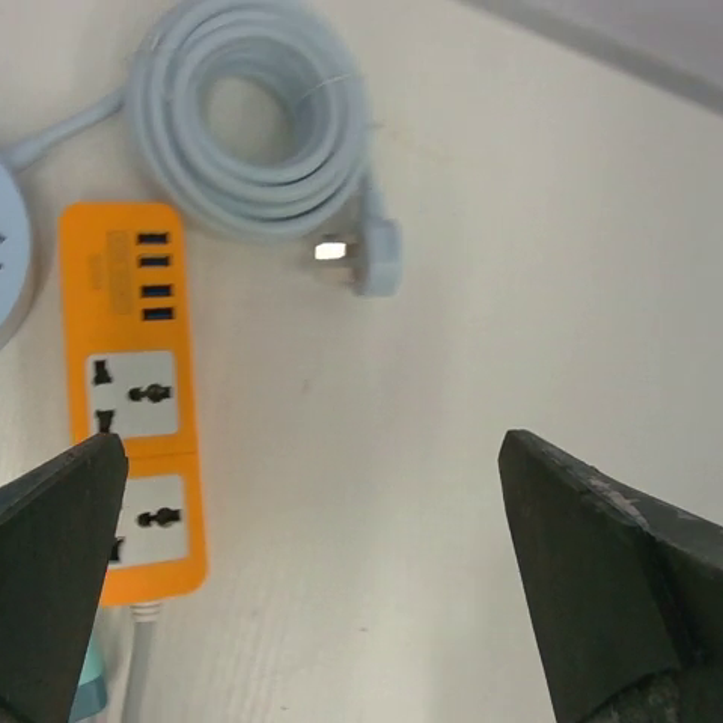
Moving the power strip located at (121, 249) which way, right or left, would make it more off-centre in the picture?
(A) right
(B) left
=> B
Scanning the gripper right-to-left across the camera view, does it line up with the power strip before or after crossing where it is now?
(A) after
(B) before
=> A
